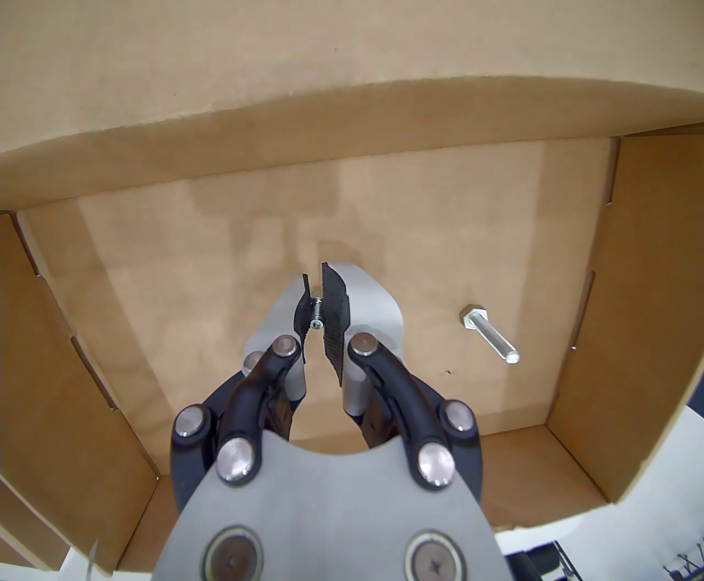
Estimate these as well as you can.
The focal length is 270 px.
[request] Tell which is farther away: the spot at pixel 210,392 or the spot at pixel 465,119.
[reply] the spot at pixel 210,392
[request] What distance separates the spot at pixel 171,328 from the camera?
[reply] 14.9 centimetres
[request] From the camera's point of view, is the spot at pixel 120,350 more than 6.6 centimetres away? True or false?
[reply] true
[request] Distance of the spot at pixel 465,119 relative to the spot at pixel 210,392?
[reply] 19.2 centimetres
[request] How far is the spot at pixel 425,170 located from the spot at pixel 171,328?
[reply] 15.7 centimetres
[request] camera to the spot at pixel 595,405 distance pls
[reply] 15.0 centimetres
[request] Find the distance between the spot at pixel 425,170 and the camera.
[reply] 12.2 centimetres
